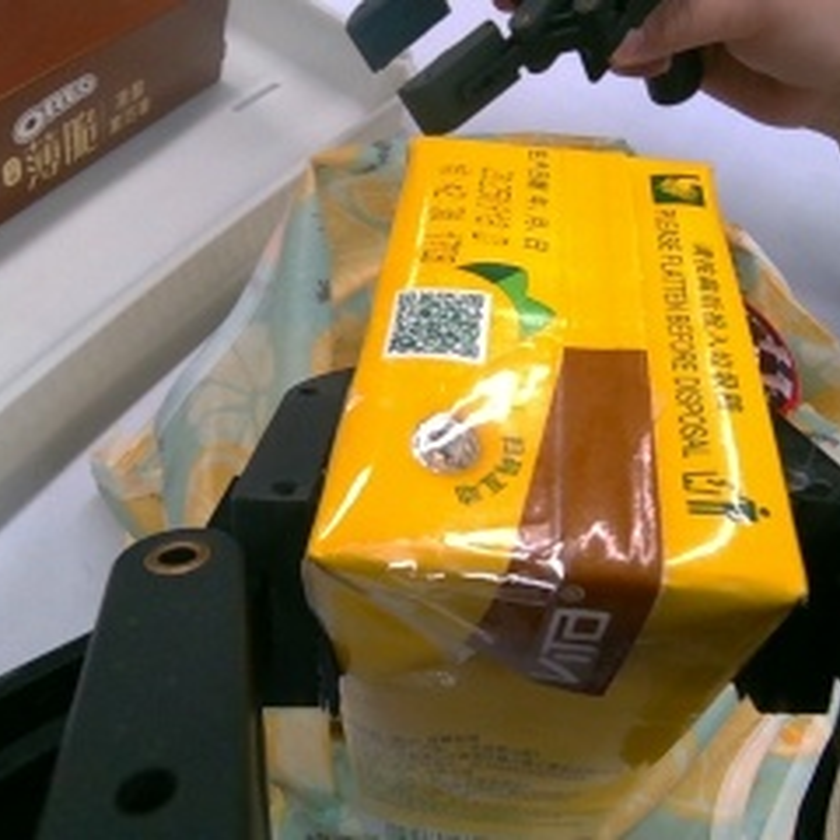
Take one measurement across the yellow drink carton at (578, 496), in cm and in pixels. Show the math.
Real span ~ 4.2 cm
Edges: (327, 477), (787, 512)
Span in the image = sqrt((787 - 327)**2 + (512 - 477)**2) = 461 px
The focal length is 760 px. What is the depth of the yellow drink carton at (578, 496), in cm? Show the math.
Depth = focal length * real span / span in the image = 760 * 4.2 / 461 = 6.9 cm
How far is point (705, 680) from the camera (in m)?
0.076
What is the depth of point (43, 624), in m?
0.226
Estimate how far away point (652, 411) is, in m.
0.076
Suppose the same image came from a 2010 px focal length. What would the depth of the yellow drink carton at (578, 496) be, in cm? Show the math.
Depth = focal length * real span / span in the image = 2010 * 4.2 / 461 = 18.3 cm
